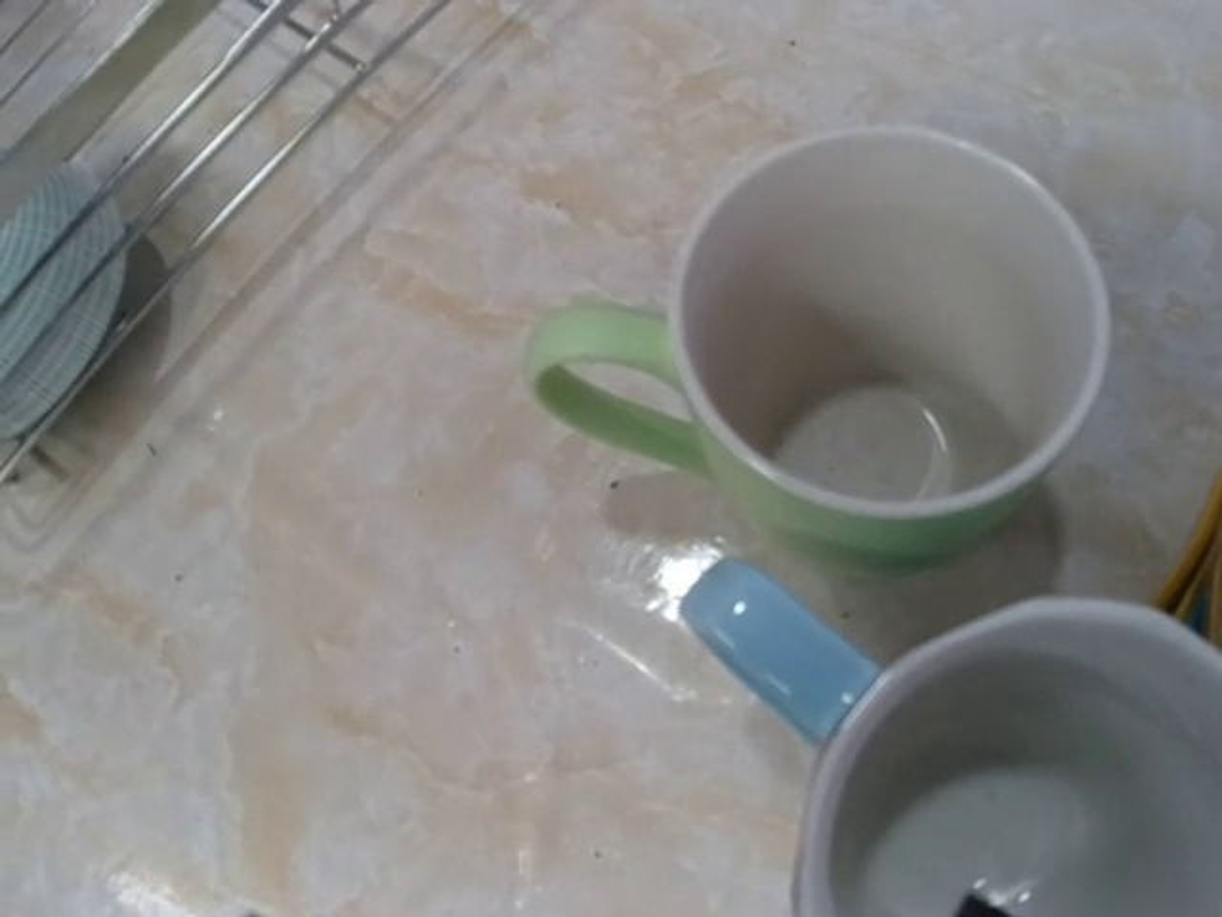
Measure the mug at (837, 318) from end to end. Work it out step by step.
Real size ≈ 7.9 cm
Opposite edges: (690, 239), (1066, 443)
Apparent size = √((1066 − 690)² + (443 − 239)²) = 428 px
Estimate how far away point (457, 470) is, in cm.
28.9
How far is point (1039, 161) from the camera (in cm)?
28.6
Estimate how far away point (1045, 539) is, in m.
0.251
